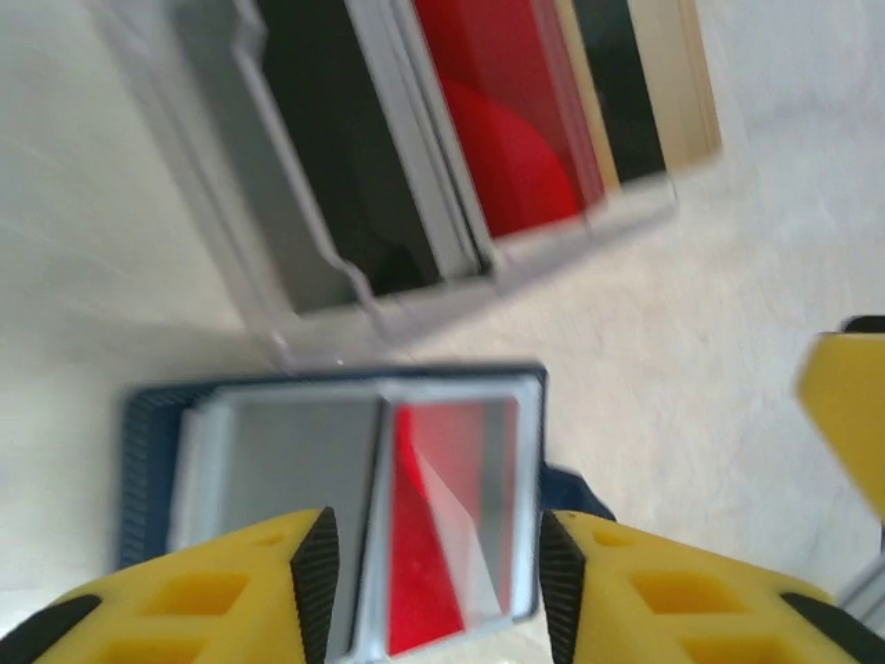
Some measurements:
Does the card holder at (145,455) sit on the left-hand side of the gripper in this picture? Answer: Yes
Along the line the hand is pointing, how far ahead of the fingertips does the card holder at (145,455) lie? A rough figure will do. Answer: ~2 in
